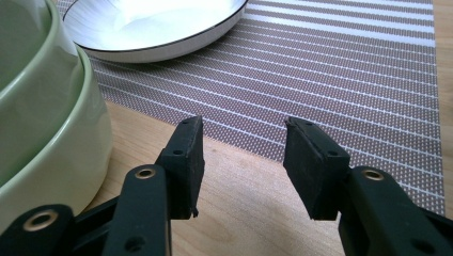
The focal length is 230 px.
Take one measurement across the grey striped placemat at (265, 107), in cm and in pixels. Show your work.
Actual size ~ 21.7 cm
Opposite edges: (128, 107), (437, 107)
Apparent size = 437 - 128 = 309 px
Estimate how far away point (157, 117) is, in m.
0.170
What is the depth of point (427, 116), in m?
0.148
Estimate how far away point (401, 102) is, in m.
0.157
